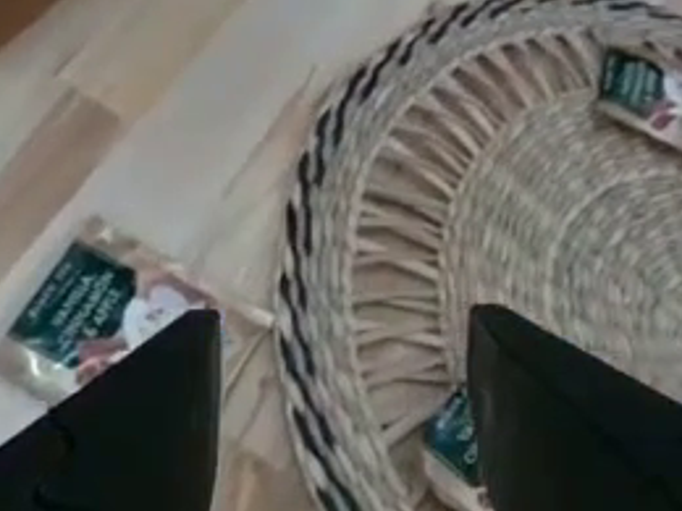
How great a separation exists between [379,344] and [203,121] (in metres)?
0.11

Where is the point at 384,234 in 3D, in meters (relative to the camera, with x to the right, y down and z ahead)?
(0.016, -0.009, 0.330)

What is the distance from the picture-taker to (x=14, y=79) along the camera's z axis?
0.31 meters

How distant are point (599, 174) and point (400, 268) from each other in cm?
11.3

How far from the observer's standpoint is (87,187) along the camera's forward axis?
299mm

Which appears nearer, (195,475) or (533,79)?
(195,475)

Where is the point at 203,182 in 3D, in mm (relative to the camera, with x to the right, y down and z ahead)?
(-52, -28, 316)

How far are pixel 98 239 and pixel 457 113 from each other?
16.5cm

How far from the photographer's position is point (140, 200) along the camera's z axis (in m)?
0.30

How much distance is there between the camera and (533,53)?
1.313ft

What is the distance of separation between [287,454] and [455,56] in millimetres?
197

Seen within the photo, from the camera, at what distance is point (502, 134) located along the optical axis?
0.37 metres

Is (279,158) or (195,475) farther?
(279,158)

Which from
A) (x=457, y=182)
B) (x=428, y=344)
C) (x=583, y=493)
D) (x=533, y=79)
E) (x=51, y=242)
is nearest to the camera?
(x=583, y=493)

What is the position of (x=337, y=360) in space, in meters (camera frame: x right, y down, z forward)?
(-0.002, 0.036, 0.301)

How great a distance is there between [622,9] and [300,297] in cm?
24.5

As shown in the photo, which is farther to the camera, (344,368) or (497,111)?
(497,111)

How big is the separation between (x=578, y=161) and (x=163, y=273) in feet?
0.63

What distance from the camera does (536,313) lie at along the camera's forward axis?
1.106ft

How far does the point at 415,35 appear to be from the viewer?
38.1 centimetres

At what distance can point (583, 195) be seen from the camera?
0.37m

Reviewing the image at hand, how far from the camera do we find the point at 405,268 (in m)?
0.33

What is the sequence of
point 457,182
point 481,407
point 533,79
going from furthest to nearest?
1. point 533,79
2. point 457,182
3. point 481,407
